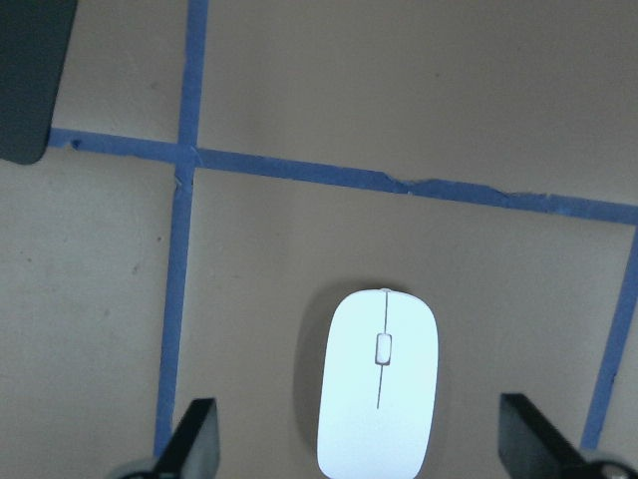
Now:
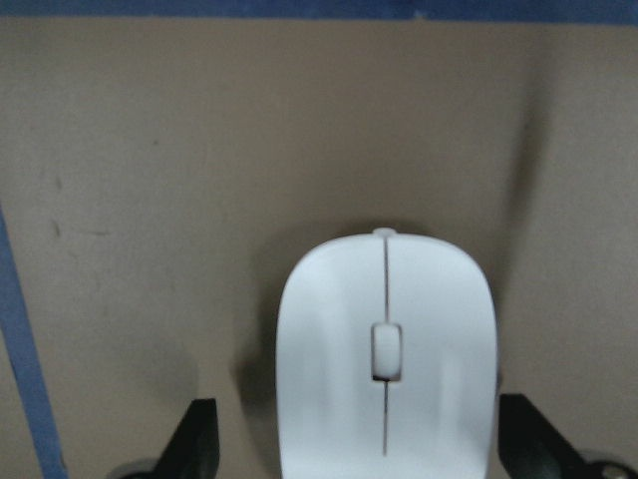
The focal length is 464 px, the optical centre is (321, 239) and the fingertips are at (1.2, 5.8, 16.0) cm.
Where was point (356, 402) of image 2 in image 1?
[365, 373]
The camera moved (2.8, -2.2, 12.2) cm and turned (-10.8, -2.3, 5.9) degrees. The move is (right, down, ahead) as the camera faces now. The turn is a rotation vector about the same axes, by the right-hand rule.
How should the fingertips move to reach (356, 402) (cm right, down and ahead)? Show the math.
In image 1: (365, 373)
Lens distortion: small
With the camera's turn undone = (365, 373) rotated by (10.8, 2.3, -5.9) degrees = (391, 277)
Parallax in y = 277 - 402 = -125 px
Pixels from centre = 277 - 239 = 38 px
Depth = (focal length × move down - pixels from centre × move ahead) / parallax = (464 × (-2.2) - 38 × 12.2) / (-125) = (-1020.8 - 463.6) / (-125) = -1484.4 / (-125) = 11.9 cm
Right of the camera = (x - centre x) × depth / focal length = (356 - 321) × 11.9 / 464 = 0.9 cm
Down from the camera = (y - centre y) × depth / focal length = (402 - 239) × 11.9 / 464 = 4.2 cm
From the fingertips = (right, down, depth) - fingertips = (0.9, 4.2, 11.9) - (1.2, 5.8, 16.0) = (-0.3, -1.6, -4.1) cm
If I closed now, would that point be between the fingertips? no
